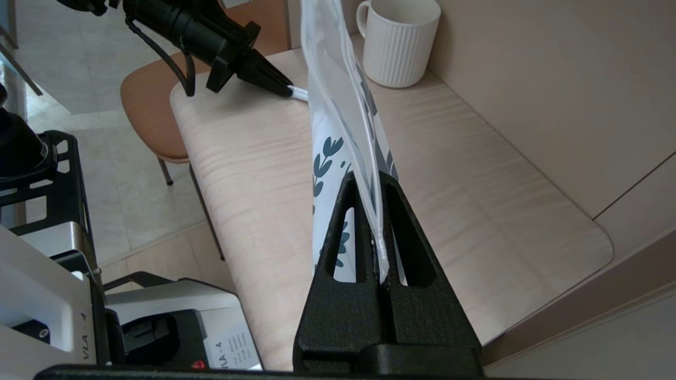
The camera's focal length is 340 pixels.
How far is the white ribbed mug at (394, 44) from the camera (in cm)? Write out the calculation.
Actual size ≈ 8.6 cm
Edges: (365, 44), (432, 44)
Size in pixels = 432 - 365 = 67 px
Distance from the camera = focal length × actual size / size in pixels = 340 × 8.6 / 67 = 43.6 cm
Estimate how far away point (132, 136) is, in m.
1.511
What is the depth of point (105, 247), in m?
1.192
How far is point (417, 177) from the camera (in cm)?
39.2
